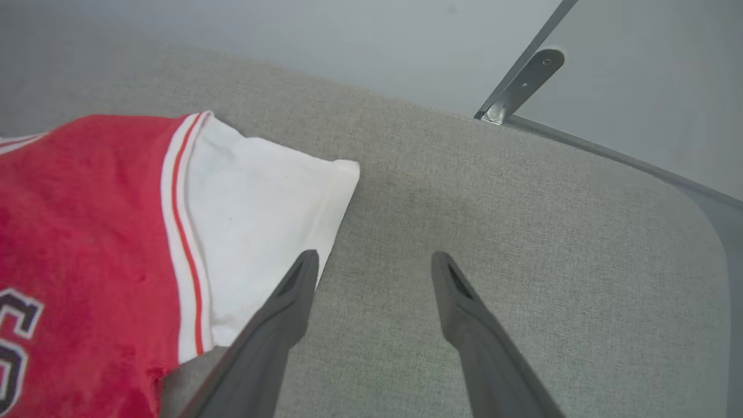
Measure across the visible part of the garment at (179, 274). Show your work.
True size ≈ 16.4 cm
Edges: (179, 118), (179, 363)
Size in the image = 363 − 118 = 245 px
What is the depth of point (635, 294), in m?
0.228
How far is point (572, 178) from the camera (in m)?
0.247
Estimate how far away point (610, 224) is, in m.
0.241
